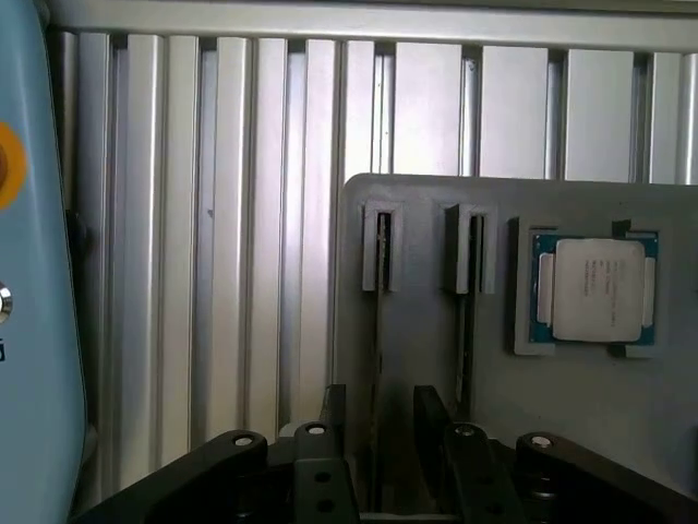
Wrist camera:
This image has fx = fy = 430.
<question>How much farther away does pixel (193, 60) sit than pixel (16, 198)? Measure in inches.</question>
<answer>1.6</answer>
